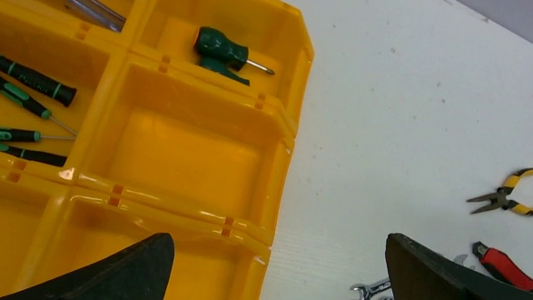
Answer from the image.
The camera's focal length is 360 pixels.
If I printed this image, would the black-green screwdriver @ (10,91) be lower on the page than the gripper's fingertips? Nope.
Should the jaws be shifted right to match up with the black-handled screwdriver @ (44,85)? Nope.
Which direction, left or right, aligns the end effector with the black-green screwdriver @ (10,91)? Left.
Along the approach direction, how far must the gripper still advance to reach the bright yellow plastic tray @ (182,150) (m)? 0.189 metres.
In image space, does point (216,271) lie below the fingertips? Yep.
